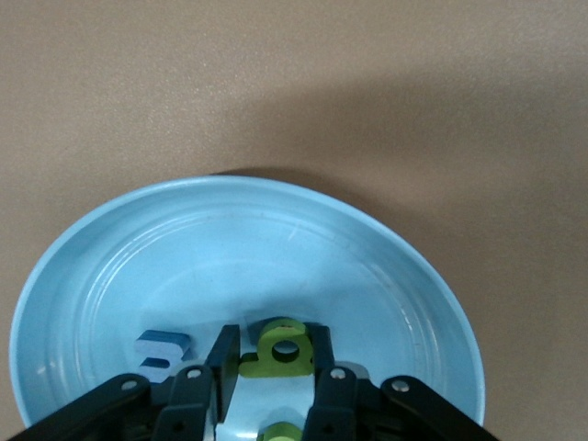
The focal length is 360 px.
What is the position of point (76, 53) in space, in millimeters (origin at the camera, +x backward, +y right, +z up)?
(-140, -87, 68)

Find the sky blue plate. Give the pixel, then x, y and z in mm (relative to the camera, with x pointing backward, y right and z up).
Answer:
(275, 256), at (-153, -9, -14)

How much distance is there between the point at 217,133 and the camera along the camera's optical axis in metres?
0.145

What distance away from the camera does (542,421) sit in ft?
0.562

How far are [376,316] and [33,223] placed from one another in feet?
0.530

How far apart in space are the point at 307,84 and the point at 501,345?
14.4 centimetres

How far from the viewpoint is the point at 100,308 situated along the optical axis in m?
0.164

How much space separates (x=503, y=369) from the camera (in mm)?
165

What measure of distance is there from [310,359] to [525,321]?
98mm

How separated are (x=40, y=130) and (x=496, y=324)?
0.709 feet

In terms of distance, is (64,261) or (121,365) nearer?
(64,261)

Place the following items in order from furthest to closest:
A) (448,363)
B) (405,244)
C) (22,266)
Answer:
(22,266), (448,363), (405,244)

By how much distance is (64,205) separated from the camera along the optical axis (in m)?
0.159

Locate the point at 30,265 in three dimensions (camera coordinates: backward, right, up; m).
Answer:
(-0.169, -0.127, -0.020)

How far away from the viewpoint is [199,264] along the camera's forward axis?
0.157 m

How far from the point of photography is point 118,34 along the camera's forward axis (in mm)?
137

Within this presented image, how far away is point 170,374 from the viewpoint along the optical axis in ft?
0.513

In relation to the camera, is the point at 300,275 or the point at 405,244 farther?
the point at 300,275

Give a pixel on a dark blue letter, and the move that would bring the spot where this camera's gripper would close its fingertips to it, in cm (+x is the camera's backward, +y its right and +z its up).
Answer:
(163, 352), offset (0.1, -5.1, 0.3)
